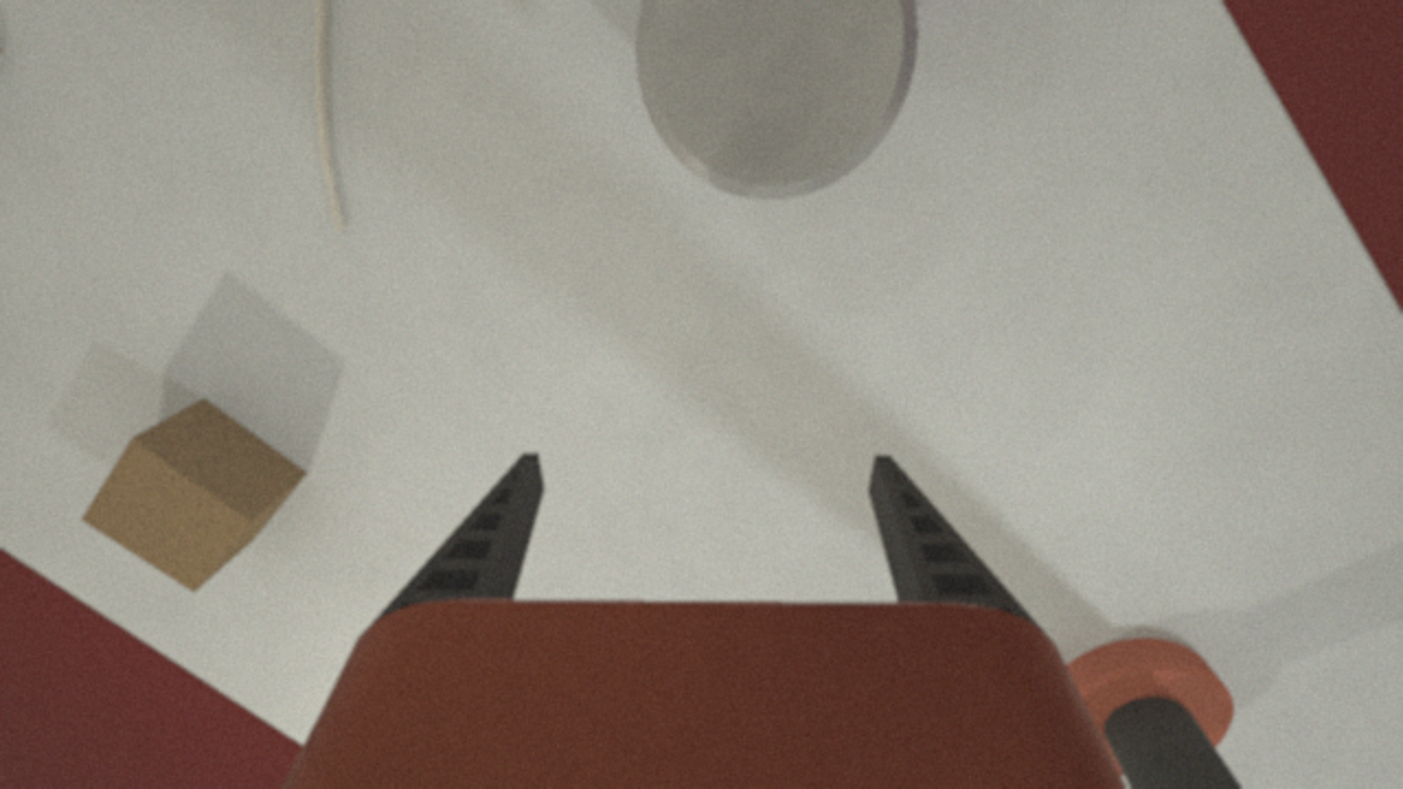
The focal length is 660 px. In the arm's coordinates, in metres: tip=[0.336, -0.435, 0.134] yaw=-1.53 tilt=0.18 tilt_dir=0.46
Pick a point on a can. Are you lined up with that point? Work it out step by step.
Can: pixel (774, 86)
Where the gripper would land: (731, 302)
Error right in the picture ≈ 0.014 m
Error up in the picture ≈ 0.090 m
Picture right, in the arm's axes = (cos(yaw), sin(yaw)) = (cos(-1.53), sin(-1.53)) = (0.041, -0.999)
Picture up, in the arm's axes = (-sin(yaw), cos(yaw)) = (0.999, 0.041)
Move = error right × picture right + error up × picture up = 0.014 × (0.041, -0.999) + 0.090 × (0.999, 0.041) = (0.090, -0.010) m
Goal = tip + move = (0.336, -0.435) + (0.090, -0.010) = (0.426, -0.445) m
Length of the move = √(0.090² + (-0.010)²) = 0.091 m
Lined up (within 0.02 m)? 0.091 ≥ 0.02, so no
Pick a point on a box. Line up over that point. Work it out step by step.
Box: pixel (191, 494)
Where the gripper would land: (731, 302)
Error right in the picture ≈ -0.258 m
Error up in the picture ≈ -0.091 m
Picture right, in the arm's axes = (cos(yaw), sin(yaw)) = (cos(-1.53), sin(-1.53)) = (0.041, -0.999)
Picture up, in the arm's axes = (-sin(yaw), cos(yaw)) = (0.999, 0.041)
Move = error right × picture right + error up × picture up = -0.258 × (0.041, -0.999) + (-0.091) × (0.999, 0.041) = (-0.101, 0.254) m
Goal = tip + move = (0.336, -0.435) + (-0.101, 0.254) = (0.235, -0.181) m
Length of the move = √((-0.101)² + 0.254²) = 0.273 m
Lined up before moving (within 0.02 m)? 0.273 ≥ 0.02, so no
